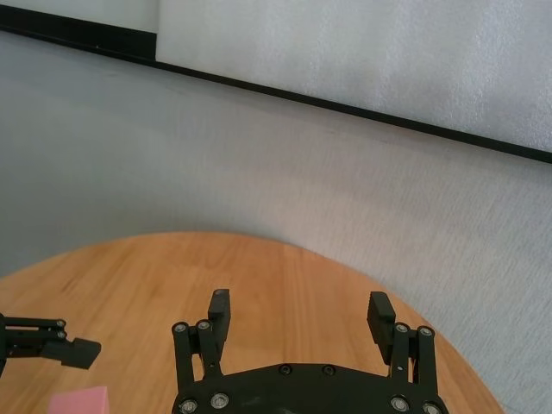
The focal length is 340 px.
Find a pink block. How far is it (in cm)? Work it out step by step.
Position in the image: (90, 400)
Endpoints: (50, 400), (107, 400)
Span in the image = 107 - 50 = 57 px
Physical span ≈ 3.2 cm
Distance = focal length · physical span / span in the image = 340 · 3.2 / 57 = 19.1 cm
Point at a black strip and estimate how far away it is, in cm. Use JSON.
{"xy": [131, 45], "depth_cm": 61.9}
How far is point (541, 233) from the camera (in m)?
0.414
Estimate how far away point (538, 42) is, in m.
0.347
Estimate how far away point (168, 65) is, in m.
0.575
